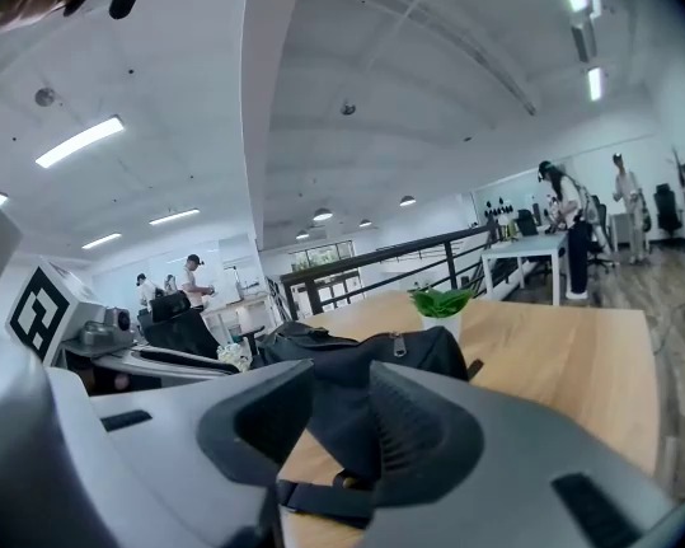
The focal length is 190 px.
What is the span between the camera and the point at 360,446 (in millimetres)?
160

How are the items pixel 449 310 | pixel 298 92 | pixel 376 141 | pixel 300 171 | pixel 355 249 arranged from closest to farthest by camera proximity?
1. pixel 449 310
2. pixel 298 92
3. pixel 376 141
4. pixel 300 171
5. pixel 355 249

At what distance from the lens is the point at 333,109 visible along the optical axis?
9.211ft

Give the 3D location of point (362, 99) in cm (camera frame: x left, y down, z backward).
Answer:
(-37.5, -305.5, -265.3)

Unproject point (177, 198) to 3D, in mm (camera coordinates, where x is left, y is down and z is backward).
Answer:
(4252, -1917, -3801)

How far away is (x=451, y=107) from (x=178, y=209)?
7233mm

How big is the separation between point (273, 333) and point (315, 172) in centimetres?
530.8

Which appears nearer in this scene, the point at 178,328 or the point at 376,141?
the point at 178,328

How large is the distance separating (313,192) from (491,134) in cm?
560.3

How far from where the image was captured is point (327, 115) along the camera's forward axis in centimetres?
290.9

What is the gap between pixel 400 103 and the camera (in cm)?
282.8

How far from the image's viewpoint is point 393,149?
4.50m

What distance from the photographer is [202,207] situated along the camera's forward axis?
423.3 cm

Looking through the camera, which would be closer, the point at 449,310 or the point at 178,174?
the point at 449,310

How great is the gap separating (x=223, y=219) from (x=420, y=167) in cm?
650.6

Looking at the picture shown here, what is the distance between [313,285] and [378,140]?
4.44 m

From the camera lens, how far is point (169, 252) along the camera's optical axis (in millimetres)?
4166

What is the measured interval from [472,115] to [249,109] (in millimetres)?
4906

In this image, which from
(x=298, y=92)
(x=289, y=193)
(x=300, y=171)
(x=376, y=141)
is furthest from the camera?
(x=289, y=193)

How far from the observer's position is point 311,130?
3260 mm

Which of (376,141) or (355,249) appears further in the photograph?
(355,249)

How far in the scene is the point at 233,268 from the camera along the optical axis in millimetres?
5028

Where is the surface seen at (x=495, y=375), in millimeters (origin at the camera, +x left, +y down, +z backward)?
(-299, 201, -295)
